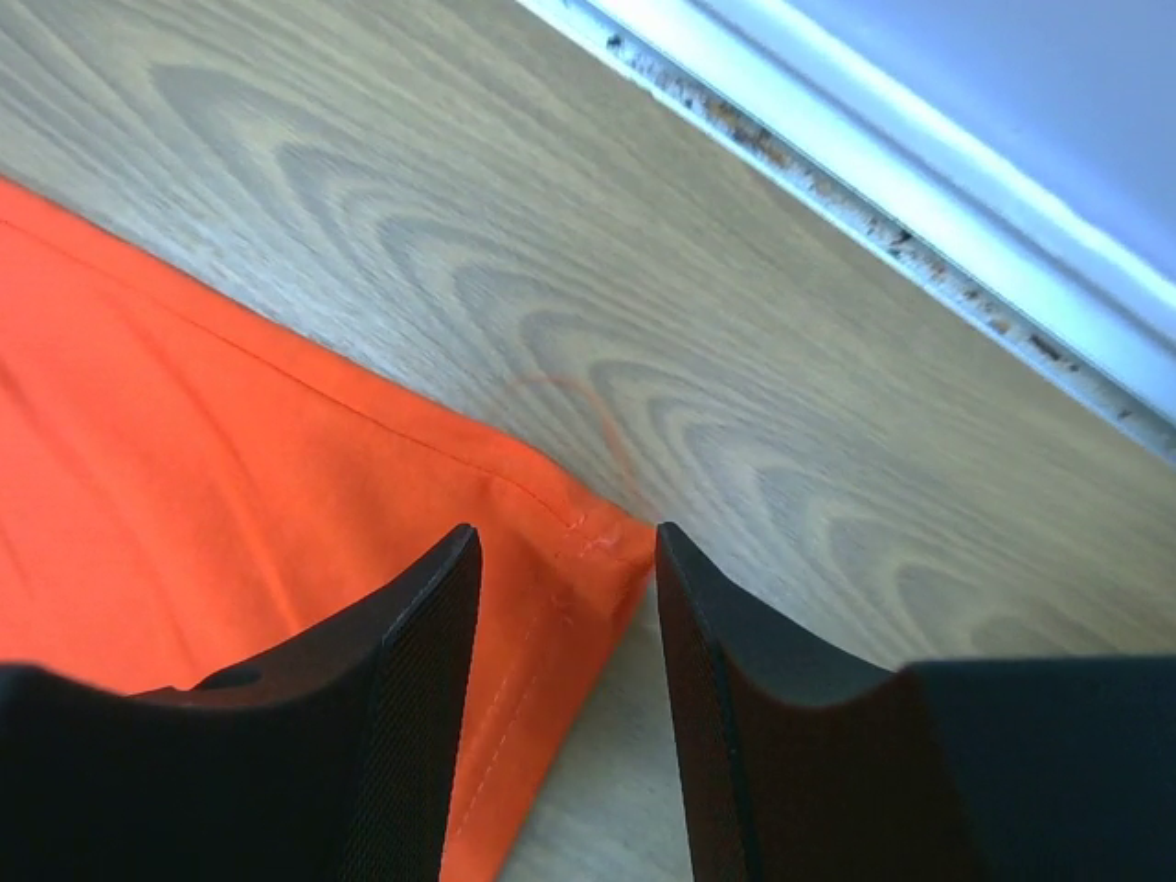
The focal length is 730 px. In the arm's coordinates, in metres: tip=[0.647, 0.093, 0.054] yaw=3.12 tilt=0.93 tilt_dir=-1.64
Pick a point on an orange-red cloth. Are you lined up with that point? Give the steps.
Orange-red cloth: at (214, 482)
Going straight down, the gripper lands at: (564, 533)
Error right in the picture ~ -0.082 m
Error up in the picture ~ 0.013 m
Picture right, in the arm's axes = (cos(yaw), sin(yaw)) = (cos(3.12), sin(3.12)) = (-1.000, 0.022)
Picture up, in the arm's axes = (-sin(yaw), cos(yaw)) = (-0.022, -1.000)
Move = error right * picture right + error up * picture up = -0.082 * (-1.000, 0.022) + 0.013 * (-0.022, -1.000) = (0.082, -0.015) m
New position = tip + move = (0.647, 0.093) + (0.082, -0.015) = (0.729, 0.078) m
Length of the move = sqrt(0.082**2 + (-0.015)**2) = 0.083 m
Lined up (within 0.02 m)? 0.083 >= 0.02, so no
